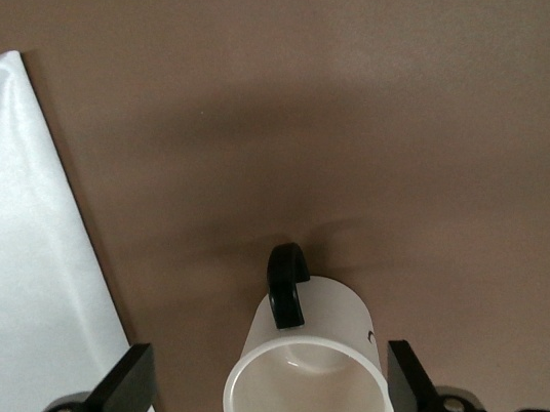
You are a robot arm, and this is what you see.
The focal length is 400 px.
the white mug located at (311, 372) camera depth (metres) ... 0.308
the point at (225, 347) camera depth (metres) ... 0.318
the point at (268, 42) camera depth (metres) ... 0.250
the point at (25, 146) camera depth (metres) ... 0.291
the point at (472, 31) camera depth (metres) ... 0.231
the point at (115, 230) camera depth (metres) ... 0.301
